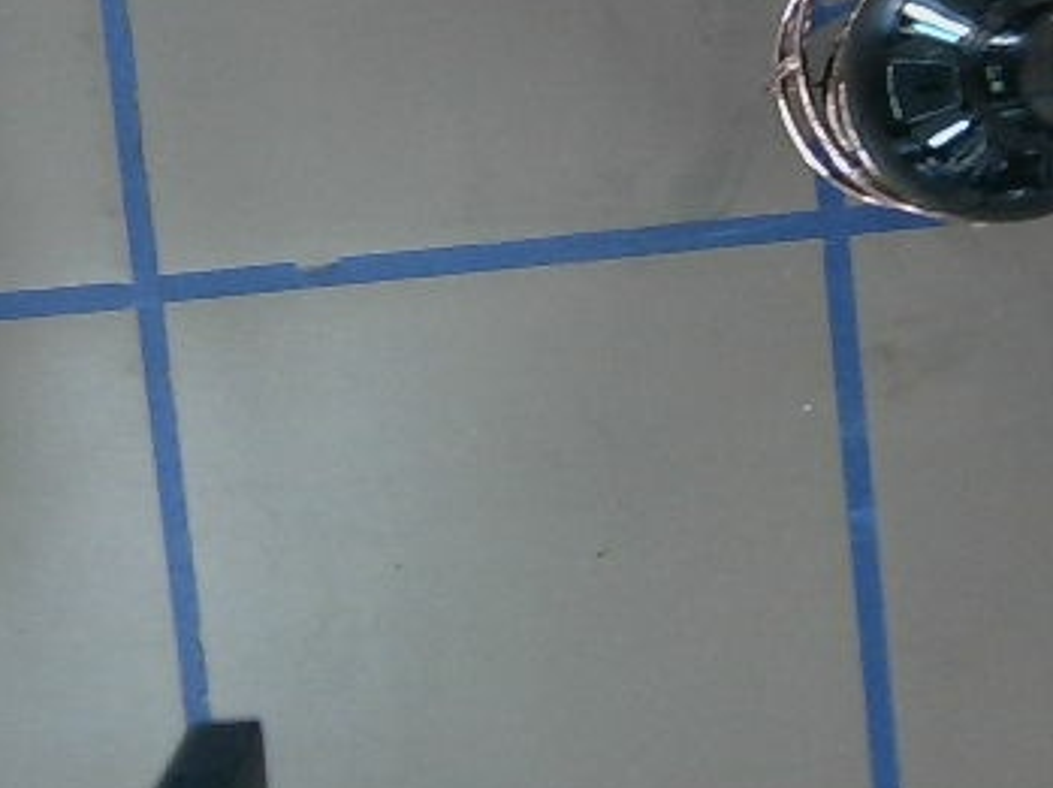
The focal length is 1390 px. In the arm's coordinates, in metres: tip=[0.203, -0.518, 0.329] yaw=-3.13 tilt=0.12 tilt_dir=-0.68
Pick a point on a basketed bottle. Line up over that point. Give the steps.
Basketed bottle: at (1012, 80)
Going straight down, the gripper lands at: (707, 378)
Offset right in the picture ~ 0.064 m
Offset up in the picture ~ 0.085 m
Picture right, in the arm's axes = (cos(yaw), sin(yaw)) = (cos(-3.13), sin(-3.13)) = (-1.000, -0.012)
Picture up, in the arm's axes = (-sin(yaw), cos(yaw)) = (0.012, -1.000)
Move = offset right * picture right + offset up * picture up = 0.064 * (-1.000, -0.012) + 0.085 * (0.012, -1.000) = (-0.063, -0.086) m
New position = tip + move = (0.203, -0.518) + (-0.063, -0.086) = (0.140, -0.604) m
Length of the move = sqrt((-0.063)**2 + (-0.086)**2) = 0.107 m
Lined up to begin with (within 0.02 m)? 0.107 >= 0.02, so no
